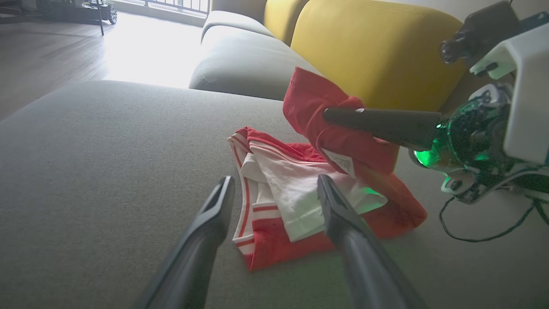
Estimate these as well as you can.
Pixel 98,115 appears at a camera distance of 300 mm.
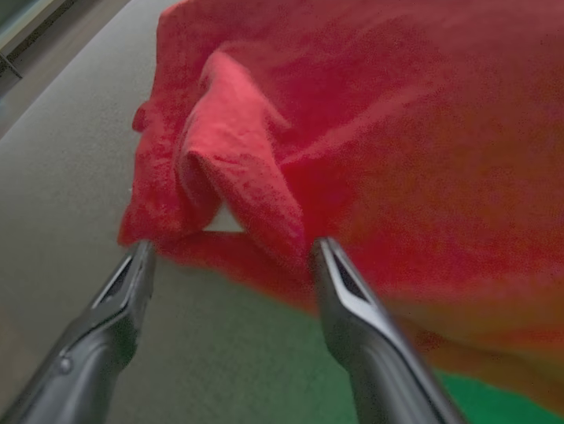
Pixel 207,325 appears at a camera distance of 148 mm.
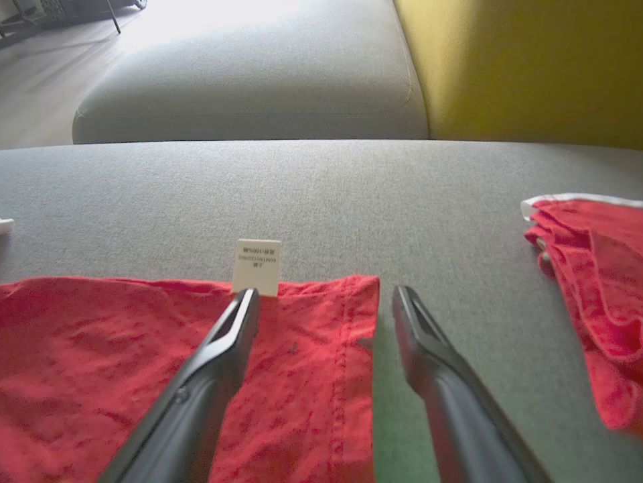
Pixel 301,49 appears at a camera distance of 542 mm.
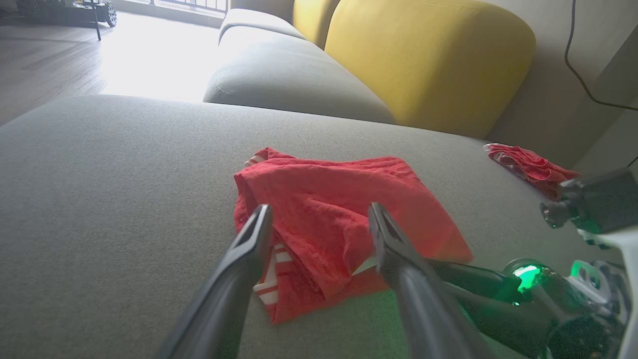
Pixel 334,46 appears at a camera distance of 1349 mm.
